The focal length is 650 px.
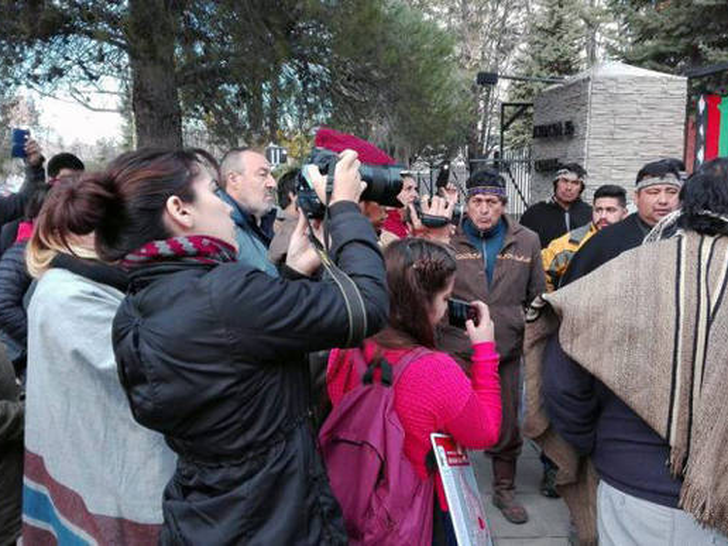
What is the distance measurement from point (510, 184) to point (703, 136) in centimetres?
822

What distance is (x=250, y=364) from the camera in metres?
1.27

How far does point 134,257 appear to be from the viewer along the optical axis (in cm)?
135

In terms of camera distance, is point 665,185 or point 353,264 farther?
point 665,185

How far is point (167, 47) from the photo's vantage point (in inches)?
181

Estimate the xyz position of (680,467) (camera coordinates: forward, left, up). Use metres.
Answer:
(1.50, -0.75, -0.46)

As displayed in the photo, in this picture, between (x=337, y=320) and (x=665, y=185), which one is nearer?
(x=337, y=320)

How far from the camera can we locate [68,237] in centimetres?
179

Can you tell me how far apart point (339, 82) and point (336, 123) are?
41 cm

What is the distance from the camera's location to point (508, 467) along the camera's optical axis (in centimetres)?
347

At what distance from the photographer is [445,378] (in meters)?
1.69

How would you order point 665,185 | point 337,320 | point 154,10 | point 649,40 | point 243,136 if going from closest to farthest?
point 337,320 → point 665,185 → point 154,10 → point 243,136 → point 649,40

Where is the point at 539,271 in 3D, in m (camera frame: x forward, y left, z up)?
(3.50, -0.97, 0.01)

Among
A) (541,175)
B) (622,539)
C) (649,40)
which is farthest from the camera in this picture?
(649,40)

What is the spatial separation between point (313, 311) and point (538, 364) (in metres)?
0.94

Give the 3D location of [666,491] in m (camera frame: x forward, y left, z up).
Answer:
(1.54, -0.74, -0.54)

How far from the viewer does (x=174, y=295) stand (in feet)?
4.22

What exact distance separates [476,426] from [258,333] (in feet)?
2.53

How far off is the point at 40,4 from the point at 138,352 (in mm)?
4521

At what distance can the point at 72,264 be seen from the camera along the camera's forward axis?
5.83 feet

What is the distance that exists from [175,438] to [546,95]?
7941 mm

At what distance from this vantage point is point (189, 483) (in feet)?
4.59

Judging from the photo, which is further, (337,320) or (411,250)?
(411,250)
